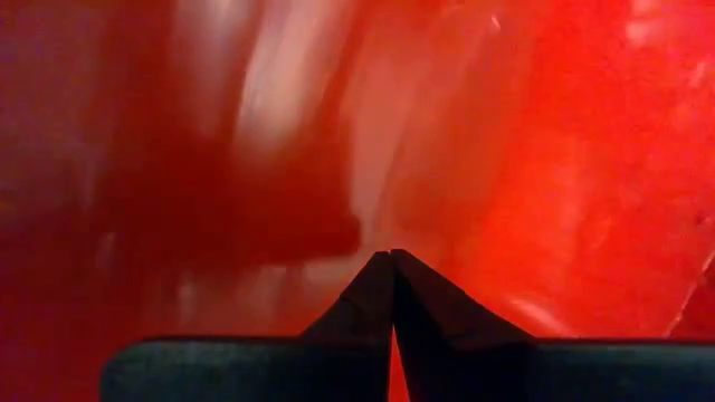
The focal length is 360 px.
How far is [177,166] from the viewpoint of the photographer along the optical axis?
99 millimetres

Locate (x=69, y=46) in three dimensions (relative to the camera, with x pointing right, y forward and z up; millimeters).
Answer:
(-64, 79, 35)

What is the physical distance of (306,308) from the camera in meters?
0.13

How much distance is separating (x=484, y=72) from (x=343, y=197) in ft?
0.21

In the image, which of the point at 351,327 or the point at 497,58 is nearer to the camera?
the point at 351,327

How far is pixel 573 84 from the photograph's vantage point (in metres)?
0.14

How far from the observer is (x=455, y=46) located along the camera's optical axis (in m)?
0.12

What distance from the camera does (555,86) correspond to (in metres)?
0.14

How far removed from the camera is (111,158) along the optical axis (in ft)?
0.30

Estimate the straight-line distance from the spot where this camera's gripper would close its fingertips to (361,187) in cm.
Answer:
3.0

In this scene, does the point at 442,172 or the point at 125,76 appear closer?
the point at 125,76

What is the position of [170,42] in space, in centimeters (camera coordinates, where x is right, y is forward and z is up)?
(-4.6, 8.6, 3.9)

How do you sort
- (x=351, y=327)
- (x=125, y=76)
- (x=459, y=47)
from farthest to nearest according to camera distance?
(x=459, y=47), (x=125, y=76), (x=351, y=327)

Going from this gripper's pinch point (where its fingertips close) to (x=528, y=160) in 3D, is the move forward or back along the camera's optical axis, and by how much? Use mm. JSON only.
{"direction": "forward", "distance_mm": 34}

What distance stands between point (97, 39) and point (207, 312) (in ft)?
0.26

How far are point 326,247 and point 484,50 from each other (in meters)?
0.09

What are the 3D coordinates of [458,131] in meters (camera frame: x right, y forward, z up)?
(0.034, 0.126, 0.026)

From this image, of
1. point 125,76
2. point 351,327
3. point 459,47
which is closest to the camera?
point 351,327

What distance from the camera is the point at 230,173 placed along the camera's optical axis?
0.10 meters

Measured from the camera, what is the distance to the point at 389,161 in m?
0.12

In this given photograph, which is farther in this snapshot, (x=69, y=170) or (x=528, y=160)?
(x=528, y=160)

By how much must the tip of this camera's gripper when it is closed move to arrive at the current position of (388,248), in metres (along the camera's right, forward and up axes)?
(0.000, 0.019, 0.004)

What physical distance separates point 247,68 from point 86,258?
2.61 inches

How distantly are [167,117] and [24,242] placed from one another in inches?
1.77

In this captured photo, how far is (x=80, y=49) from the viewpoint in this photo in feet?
0.26

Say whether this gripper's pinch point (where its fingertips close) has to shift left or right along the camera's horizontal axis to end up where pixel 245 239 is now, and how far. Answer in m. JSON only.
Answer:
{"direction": "left", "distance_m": 0.046}

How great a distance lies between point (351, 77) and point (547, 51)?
3.09 inches
